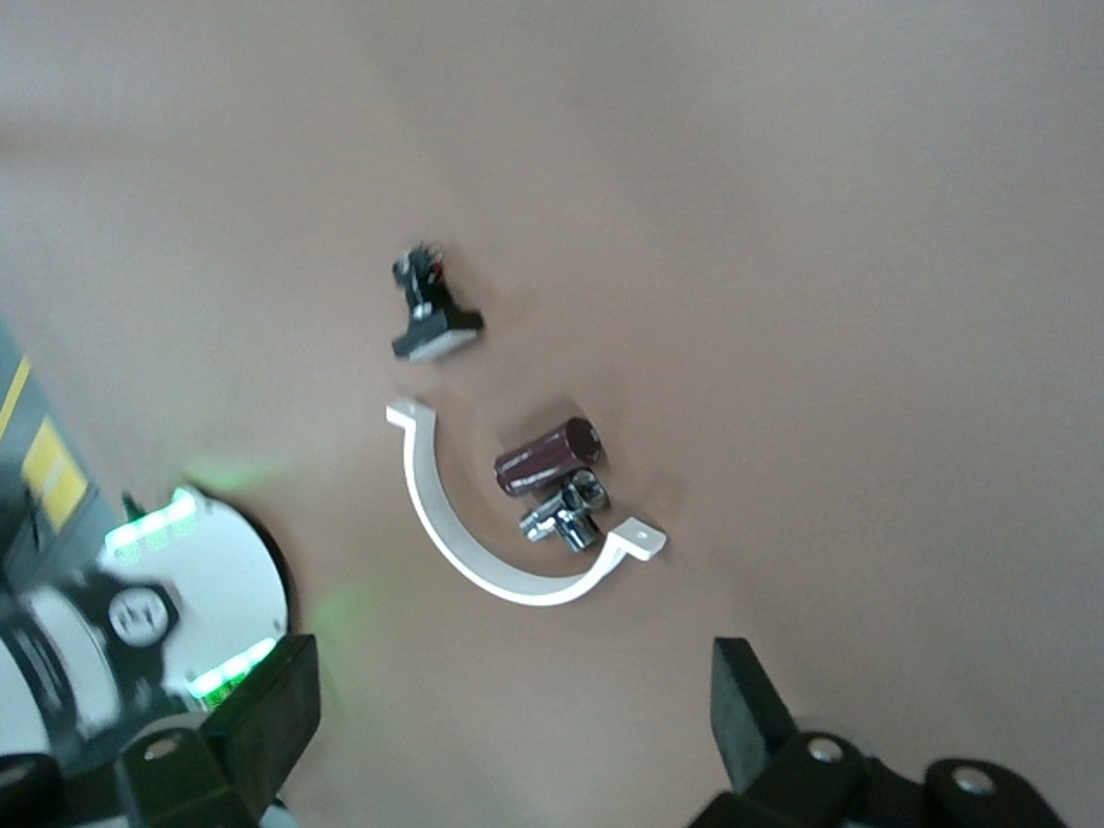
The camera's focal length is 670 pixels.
Where in 3D space is the small black clip, relative to the camera? Use the camera axes x forward, y left, z up and give the answer in inches.
(15.4, 2.9, 2.3)
Assuming the axes x forward, y left, z up, what is the location of the brown cylinder in inches relative to the camera?
(15.0, 0.2, -0.9)
